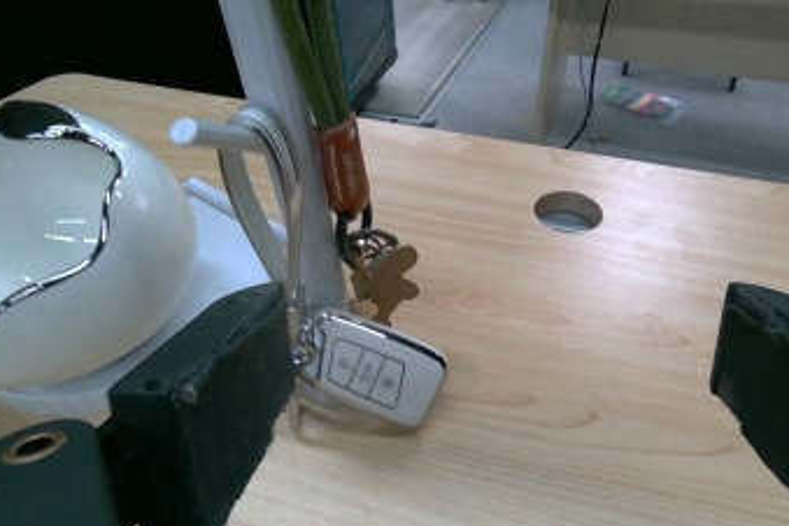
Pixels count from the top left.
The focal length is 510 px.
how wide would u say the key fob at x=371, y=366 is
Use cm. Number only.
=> 3.8
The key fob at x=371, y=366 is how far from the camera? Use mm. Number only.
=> 227
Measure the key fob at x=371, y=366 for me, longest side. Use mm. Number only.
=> 63
